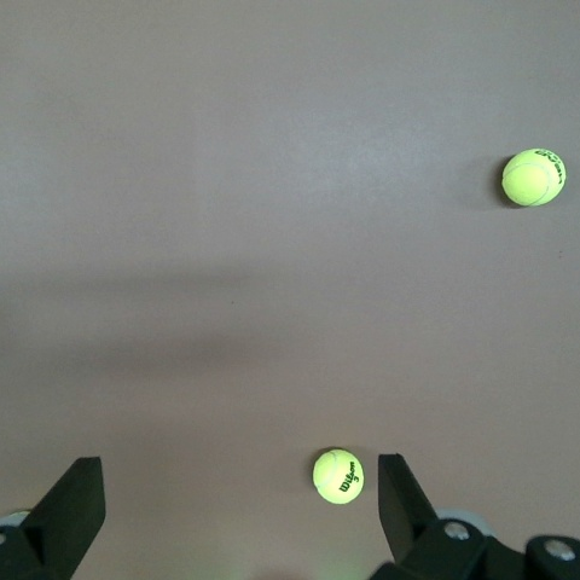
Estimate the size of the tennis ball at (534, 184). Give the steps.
Physical size ≈ 6.6 cm
Endpoints: (534, 149), (534, 206)
Size in pixels = 206 − 149 = 57 px
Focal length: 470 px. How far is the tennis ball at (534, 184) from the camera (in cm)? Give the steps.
Depth = focal length × physical size ÷ size in pixels = 470 × 6.6 ÷ 57 = 54.4 cm
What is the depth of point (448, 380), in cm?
64.2
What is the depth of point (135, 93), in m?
0.583
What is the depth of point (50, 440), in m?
0.672
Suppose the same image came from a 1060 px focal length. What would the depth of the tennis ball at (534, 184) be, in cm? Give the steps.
Depth = focal length × physical size ÷ size in pixels = 1060 × 6.6 ÷ 57 = 122.7 cm
